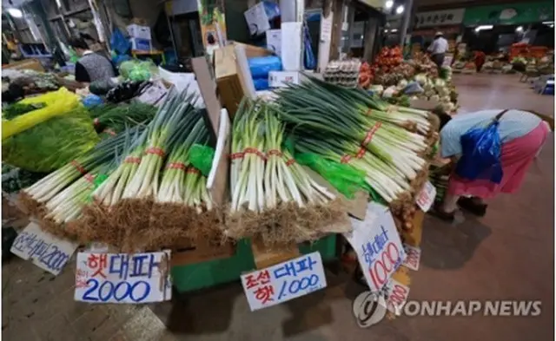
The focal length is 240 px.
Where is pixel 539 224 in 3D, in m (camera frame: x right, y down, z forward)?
(2.55, 0.52, 2.37)

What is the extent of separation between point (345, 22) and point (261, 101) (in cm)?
517

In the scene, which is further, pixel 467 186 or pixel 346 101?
pixel 467 186

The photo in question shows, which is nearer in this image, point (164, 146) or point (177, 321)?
point (164, 146)

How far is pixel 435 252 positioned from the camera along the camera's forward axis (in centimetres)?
211

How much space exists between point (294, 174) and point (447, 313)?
1543mm

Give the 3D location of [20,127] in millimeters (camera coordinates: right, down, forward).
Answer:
(-1179, -195, 1114)

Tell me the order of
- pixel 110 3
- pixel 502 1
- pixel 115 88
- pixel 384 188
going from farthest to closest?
pixel 502 1, pixel 110 3, pixel 115 88, pixel 384 188

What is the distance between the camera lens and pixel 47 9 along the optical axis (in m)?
8.14

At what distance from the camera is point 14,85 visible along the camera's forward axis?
10.9 ft

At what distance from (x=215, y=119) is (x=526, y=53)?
21.9 metres

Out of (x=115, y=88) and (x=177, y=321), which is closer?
(x=177, y=321)

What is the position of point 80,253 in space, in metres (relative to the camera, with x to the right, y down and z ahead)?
(-0.81, 0.34, 0.99)

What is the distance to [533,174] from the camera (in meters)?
3.19

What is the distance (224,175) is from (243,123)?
1.15 ft

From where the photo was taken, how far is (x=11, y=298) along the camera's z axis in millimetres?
1857

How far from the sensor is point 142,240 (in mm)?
923

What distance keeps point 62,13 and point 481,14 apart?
2042 cm

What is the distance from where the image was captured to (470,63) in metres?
15.7

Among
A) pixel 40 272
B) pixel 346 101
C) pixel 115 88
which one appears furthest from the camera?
pixel 115 88

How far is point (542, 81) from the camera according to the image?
8.33 m

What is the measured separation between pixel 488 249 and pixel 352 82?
2498 mm

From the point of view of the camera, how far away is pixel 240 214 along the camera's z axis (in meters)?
0.90
